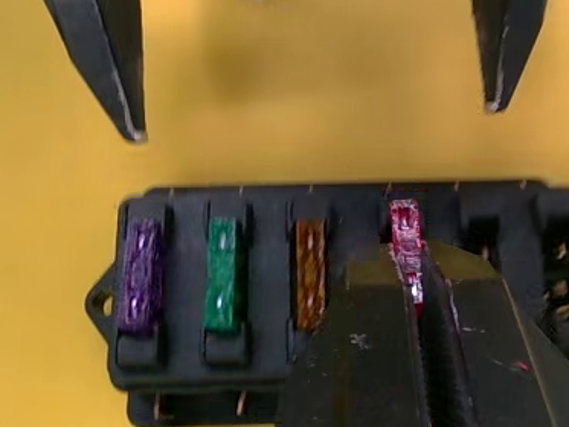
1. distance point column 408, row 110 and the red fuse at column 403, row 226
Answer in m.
It comes to 0.053 m.
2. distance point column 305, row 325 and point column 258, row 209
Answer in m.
It comes to 0.025 m.
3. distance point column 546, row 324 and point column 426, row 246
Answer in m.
It comes to 0.033 m.
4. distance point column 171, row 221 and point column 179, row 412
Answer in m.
It comes to 0.039 m.
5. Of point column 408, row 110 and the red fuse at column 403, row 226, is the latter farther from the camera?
No
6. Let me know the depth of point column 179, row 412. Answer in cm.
Maybe 12.4 cm.
